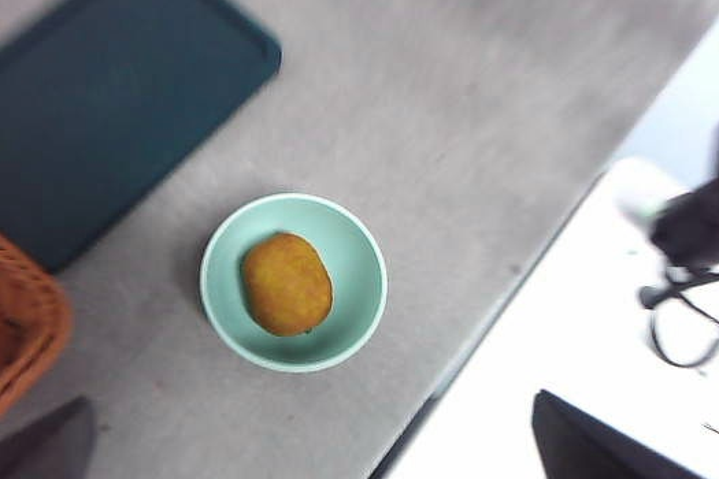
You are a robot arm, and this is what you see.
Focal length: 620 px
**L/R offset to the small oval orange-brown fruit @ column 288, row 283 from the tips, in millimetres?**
From here, 19mm to the left.

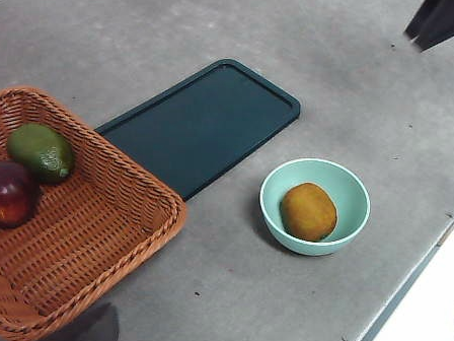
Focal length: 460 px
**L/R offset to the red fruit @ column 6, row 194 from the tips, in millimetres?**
From here, 280mm to the left.

